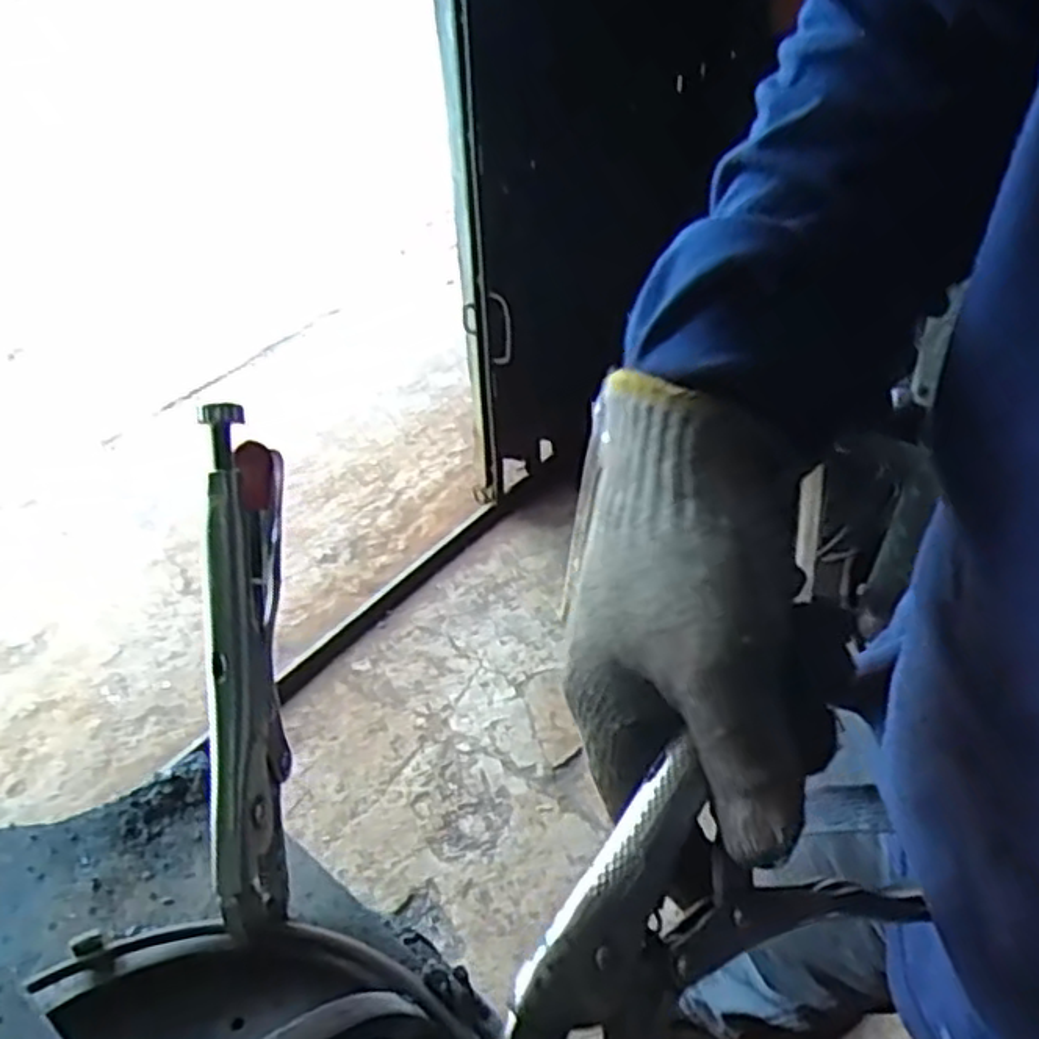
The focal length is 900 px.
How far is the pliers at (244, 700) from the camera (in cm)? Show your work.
Edge pixels: (240, 406), (254, 927)
True span parallel to the image plane ≈ 18.3 cm
Span in pixels = √((254 − 240)² + (927 − 406)²) = 521 px
Depth = focal length × true span / span in pixels = 900 × 18.3 / 521 = 31.6 cm
